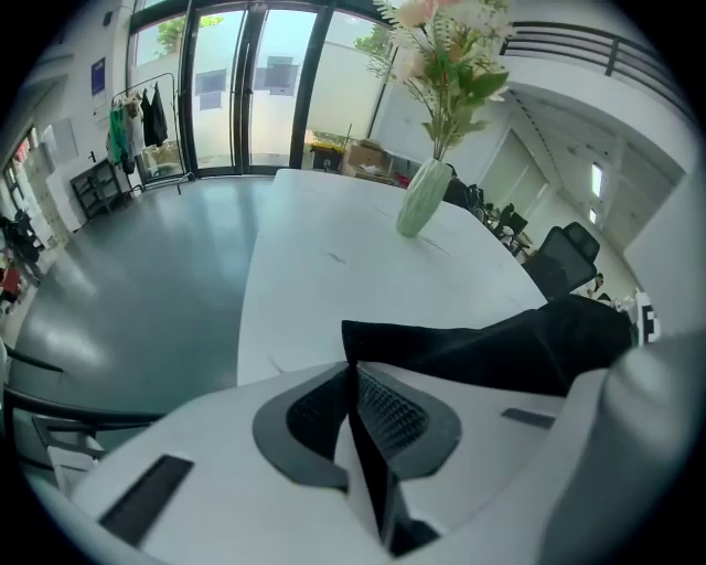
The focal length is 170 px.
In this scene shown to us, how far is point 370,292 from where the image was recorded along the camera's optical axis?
0.581 ft

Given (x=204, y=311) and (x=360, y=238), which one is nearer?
(x=360, y=238)

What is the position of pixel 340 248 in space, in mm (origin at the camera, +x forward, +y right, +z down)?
(211, -15, -40)

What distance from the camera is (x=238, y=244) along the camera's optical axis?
1.199m

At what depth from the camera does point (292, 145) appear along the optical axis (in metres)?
1.882

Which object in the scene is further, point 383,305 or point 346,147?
point 346,147

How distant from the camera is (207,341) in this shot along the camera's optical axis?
2.350 feet

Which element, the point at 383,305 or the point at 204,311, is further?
the point at 204,311

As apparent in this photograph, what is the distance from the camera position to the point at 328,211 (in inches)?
10.42

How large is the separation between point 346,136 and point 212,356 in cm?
287.9

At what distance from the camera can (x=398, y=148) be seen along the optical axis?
6.573 ft

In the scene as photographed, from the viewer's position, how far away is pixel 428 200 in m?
0.220

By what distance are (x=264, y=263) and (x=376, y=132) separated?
2.647m

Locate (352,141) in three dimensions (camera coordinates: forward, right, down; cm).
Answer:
(174.9, 0.3, -174.0)

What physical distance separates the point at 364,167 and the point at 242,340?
83.28 inches

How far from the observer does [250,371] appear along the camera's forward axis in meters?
0.100
